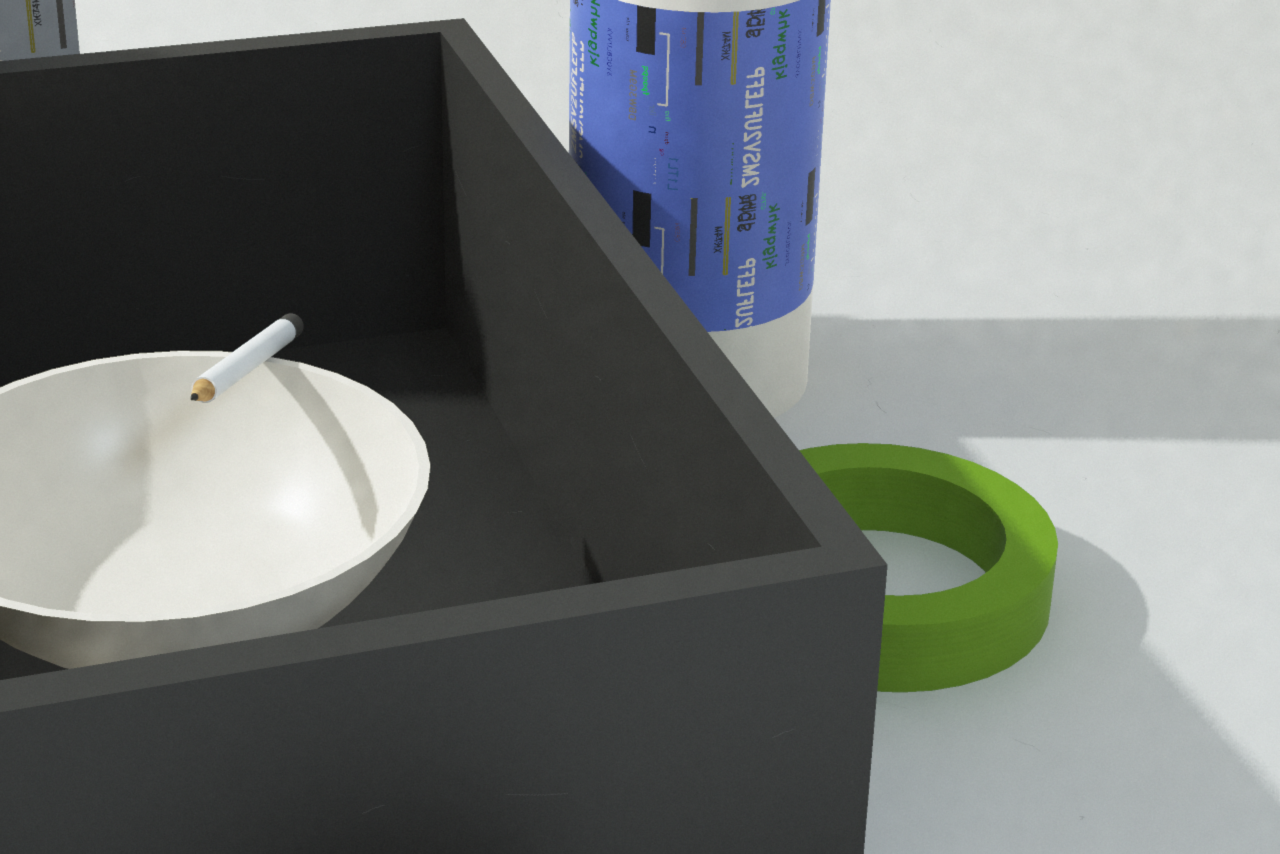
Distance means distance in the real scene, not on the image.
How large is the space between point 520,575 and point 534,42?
48.4cm

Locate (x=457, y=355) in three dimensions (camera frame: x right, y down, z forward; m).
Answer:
(-0.067, -0.026, 0.911)

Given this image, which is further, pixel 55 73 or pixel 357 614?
pixel 55 73

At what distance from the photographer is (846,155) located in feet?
3.580

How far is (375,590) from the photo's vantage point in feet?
2.534

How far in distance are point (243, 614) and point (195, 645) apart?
0.62 inches

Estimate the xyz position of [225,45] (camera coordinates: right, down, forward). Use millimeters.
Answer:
(-143, -132, 857)

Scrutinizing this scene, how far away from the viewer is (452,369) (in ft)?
2.958

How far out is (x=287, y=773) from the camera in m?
0.547

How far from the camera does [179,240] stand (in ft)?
2.885

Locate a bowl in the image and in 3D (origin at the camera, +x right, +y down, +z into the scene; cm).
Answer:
[193,504], at (-13.0, 2.3, 72.1)

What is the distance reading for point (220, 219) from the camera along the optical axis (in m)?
0.880

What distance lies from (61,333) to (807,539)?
38.8cm

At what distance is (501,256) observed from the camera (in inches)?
32.84

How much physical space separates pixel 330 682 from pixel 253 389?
0.204m

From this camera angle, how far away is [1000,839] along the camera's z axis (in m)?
0.676

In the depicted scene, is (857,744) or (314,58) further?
(314,58)

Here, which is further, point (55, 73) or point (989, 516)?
point (55, 73)
